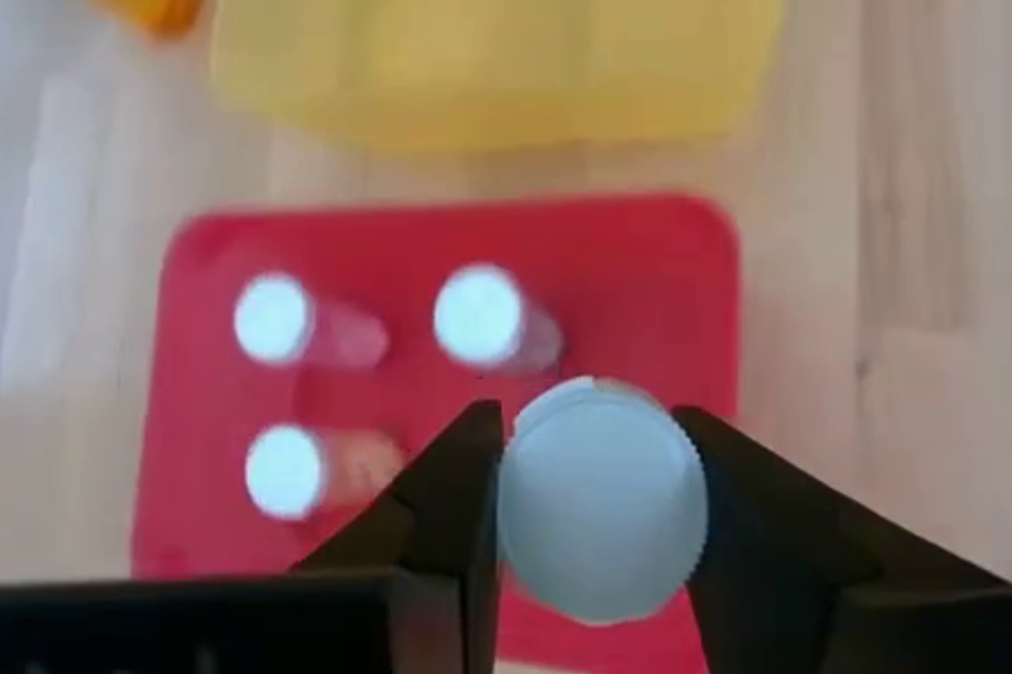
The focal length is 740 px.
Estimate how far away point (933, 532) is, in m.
0.226
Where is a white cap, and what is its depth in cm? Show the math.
Location: (602, 477)
Opposite edges: (602, 382), (602, 622)
Apparent size = 622 - 382 = 240 px
Actual size ≈ 2.9 cm
Distance = focal length × actual size / apparent size = 740 × 2.9 / 240 = 8.9 cm
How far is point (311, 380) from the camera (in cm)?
29.7
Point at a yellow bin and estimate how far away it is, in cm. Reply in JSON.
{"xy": [436, 28], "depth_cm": 30.2}
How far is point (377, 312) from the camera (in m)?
0.292
